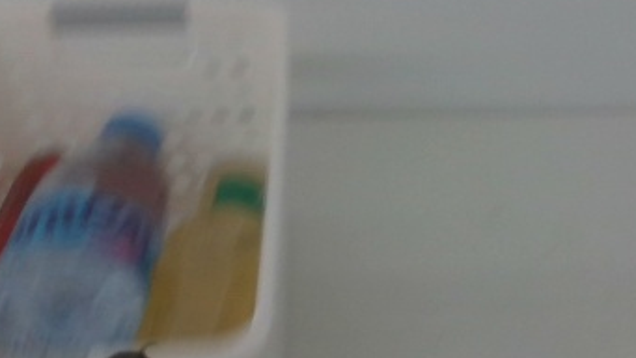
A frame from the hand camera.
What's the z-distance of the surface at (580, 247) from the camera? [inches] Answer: 19.8
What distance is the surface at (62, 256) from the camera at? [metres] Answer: 0.379
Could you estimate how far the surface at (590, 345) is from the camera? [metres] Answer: 0.443
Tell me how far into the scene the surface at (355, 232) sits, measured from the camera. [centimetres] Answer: 53.1
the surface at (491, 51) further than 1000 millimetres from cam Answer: No
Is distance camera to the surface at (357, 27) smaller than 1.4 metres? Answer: Yes
